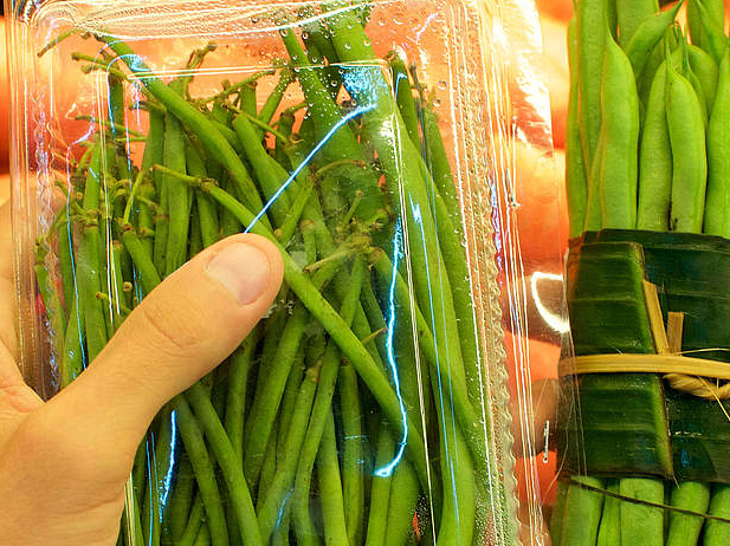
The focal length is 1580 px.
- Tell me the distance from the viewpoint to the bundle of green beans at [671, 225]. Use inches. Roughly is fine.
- It's roughly 13 inches from the lens.
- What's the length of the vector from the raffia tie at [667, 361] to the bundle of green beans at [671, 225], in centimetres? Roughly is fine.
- Roughly 3 centimetres in a straight line.
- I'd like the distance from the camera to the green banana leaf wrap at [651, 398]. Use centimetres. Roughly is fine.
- The green banana leaf wrap at [651, 398] sits about 32 centimetres away.
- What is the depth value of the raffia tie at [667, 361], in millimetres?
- I'd estimate 322 millimetres.
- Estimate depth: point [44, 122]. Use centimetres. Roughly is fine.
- The camera is 34 centimetres from point [44, 122].
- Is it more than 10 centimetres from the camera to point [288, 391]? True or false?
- true
